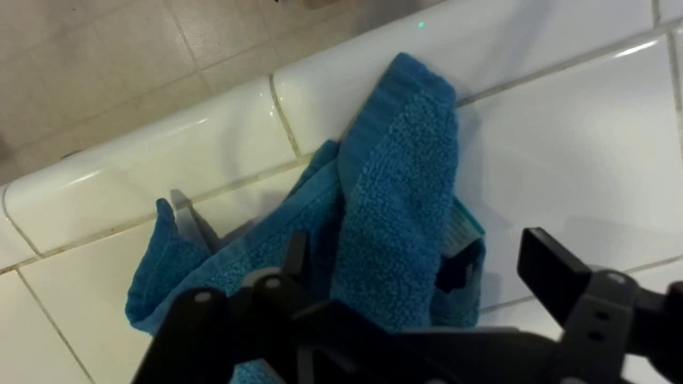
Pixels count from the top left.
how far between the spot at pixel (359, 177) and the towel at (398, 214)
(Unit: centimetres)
2.1cm.
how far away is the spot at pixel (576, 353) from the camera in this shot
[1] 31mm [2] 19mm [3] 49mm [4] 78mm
[4]
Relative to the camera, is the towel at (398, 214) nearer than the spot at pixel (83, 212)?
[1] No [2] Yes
[2]
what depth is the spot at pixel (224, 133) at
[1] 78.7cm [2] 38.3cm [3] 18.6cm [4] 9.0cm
[3]
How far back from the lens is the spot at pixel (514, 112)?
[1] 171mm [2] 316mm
[1]
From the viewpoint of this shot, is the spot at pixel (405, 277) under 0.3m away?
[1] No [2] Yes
[2]
